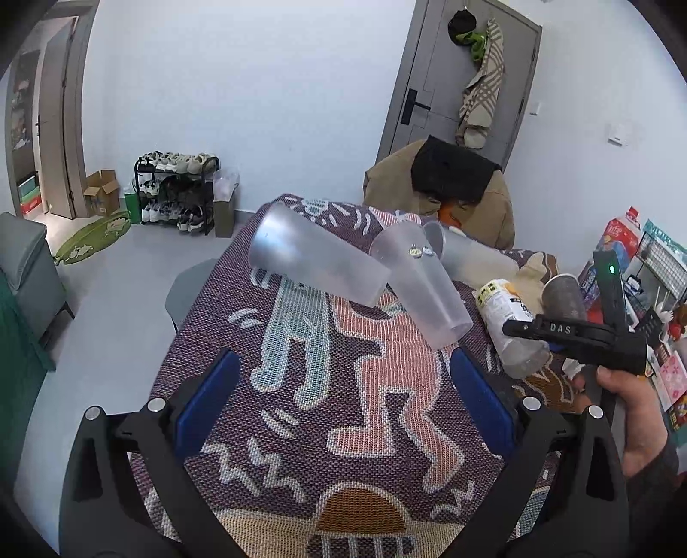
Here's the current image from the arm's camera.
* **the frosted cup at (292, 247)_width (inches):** 2.6
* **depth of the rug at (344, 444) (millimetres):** 183
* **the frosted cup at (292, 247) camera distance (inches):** 11.0
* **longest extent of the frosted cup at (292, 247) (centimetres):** 15.2
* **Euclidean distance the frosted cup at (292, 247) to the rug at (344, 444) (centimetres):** 20.1
